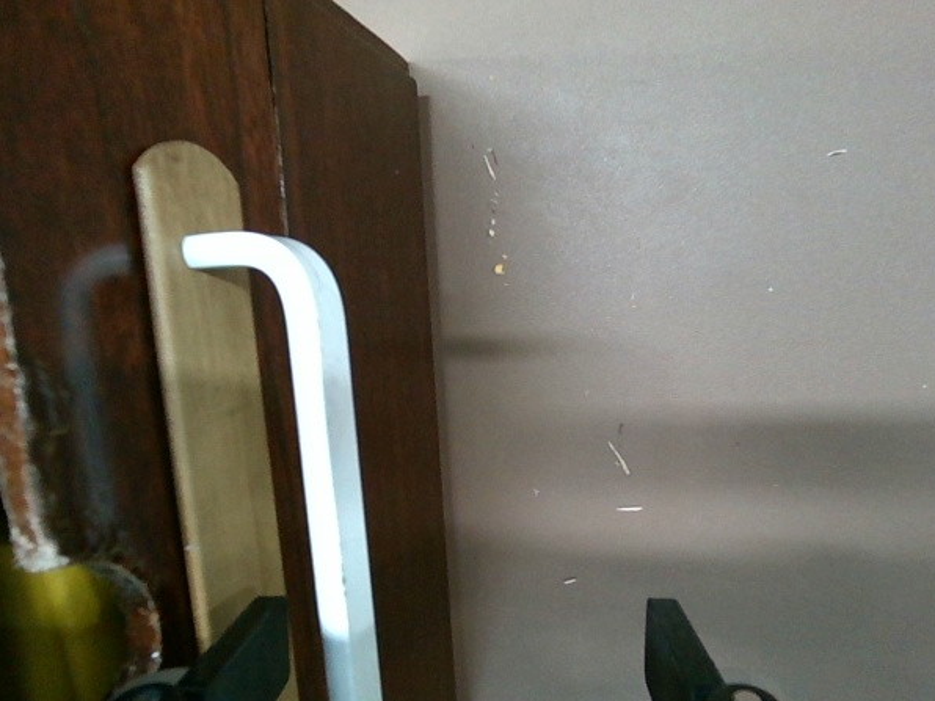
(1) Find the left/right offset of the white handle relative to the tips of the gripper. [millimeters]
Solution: left 32 mm
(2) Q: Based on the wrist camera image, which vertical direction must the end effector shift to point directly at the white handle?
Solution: up
